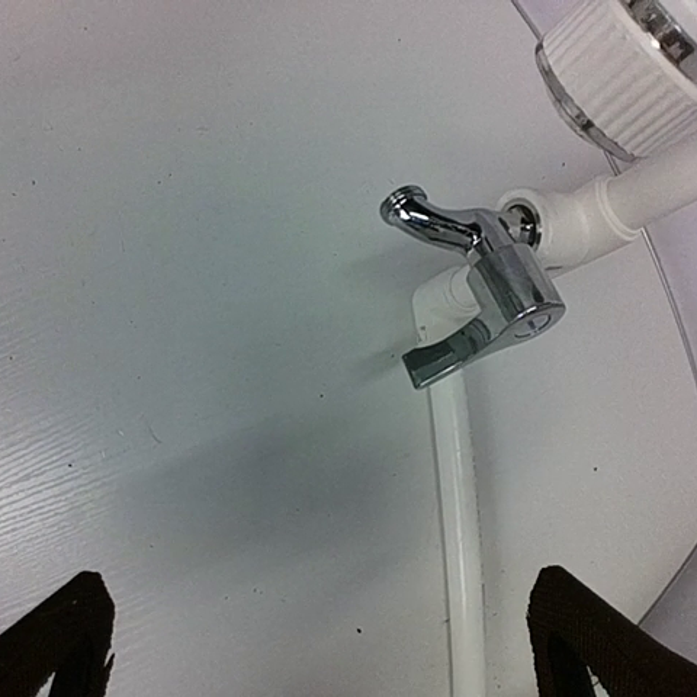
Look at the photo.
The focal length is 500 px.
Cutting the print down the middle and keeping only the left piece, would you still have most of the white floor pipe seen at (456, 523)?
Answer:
No.
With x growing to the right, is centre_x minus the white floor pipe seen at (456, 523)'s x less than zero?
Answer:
Yes.
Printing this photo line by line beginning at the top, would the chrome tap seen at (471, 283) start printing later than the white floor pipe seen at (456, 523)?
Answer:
No.
